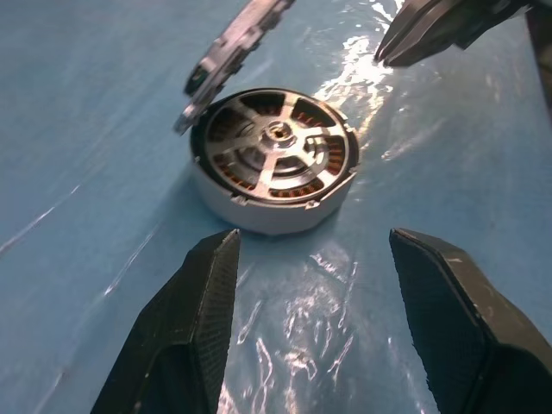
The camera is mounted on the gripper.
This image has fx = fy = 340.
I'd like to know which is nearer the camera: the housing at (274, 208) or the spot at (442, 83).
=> the housing at (274, 208)
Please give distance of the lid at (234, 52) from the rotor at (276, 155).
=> approximately 60 mm
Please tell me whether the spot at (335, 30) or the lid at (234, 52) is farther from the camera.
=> the spot at (335, 30)
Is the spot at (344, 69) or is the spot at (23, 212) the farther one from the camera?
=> the spot at (344, 69)
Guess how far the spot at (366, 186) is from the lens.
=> approximately 220 mm
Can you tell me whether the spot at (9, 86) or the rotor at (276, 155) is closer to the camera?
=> the rotor at (276, 155)
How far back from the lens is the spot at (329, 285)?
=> approximately 175 mm
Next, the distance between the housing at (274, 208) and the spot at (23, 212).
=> approximately 138 mm
